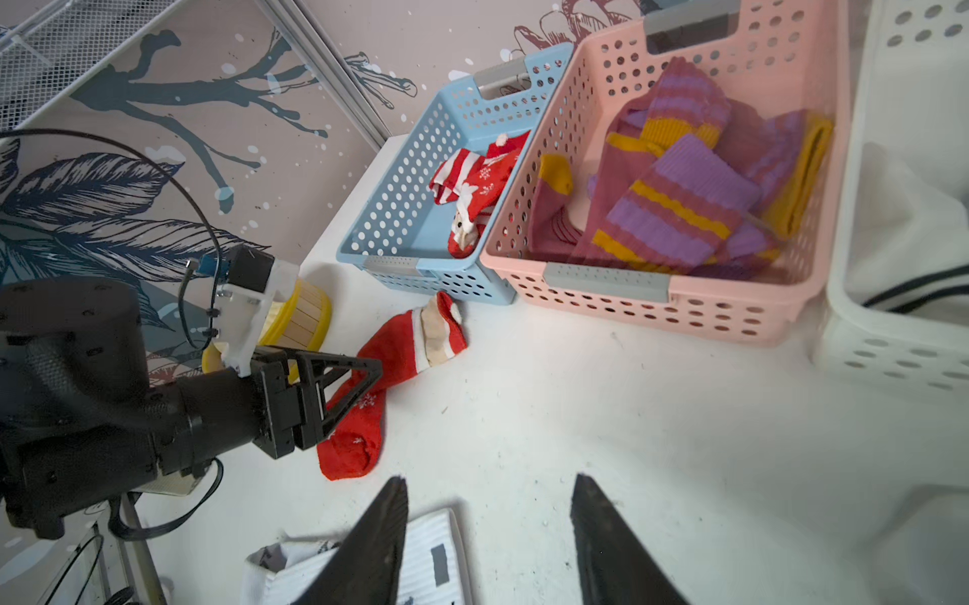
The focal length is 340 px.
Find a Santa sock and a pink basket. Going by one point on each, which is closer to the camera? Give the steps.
Santa sock: pixel (422, 337), depth ≈ 36.8 cm
Pink basket: pixel (778, 66), depth ≈ 31.7 cm
Compare the depths: 31.7 < 36.8
Answer: pink basket
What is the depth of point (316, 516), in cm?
32.9
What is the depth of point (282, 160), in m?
0.630
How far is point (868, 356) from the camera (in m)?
0.175
